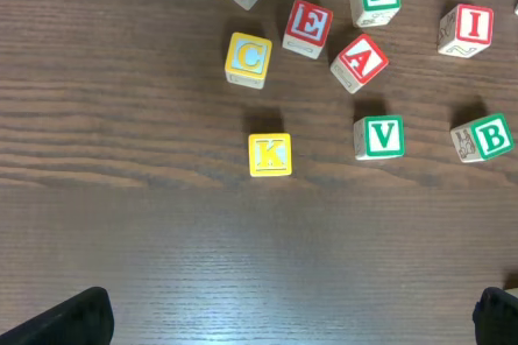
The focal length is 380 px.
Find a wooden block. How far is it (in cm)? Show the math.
Pixel: (249, 51)
Edge pixels: (242, 84), (253, 36)
Size in the image = √((253 − 242)² + (84 − 36)²) = 49 px
Actual size ≈ 3.5 cm
Distance = focal length × actual size ÷ size in the image = 380 × 3.5 ÷ 49 = 27.1 cm
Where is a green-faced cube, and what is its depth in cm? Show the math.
Pixel: (378, 129)
Edge pixels: (377, 117), (380, 159)
Size in the image = √((380 − 377)² + (159 − 117)²) = 42 px
Actual size ≈ 3.1 cm
Distance = focal length × actual size ÷ size in the image = 380 × 3.1 ÷ 42 = 28.0 cm
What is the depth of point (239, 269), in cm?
30.0
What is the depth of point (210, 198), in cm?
29.9
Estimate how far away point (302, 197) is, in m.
0.306
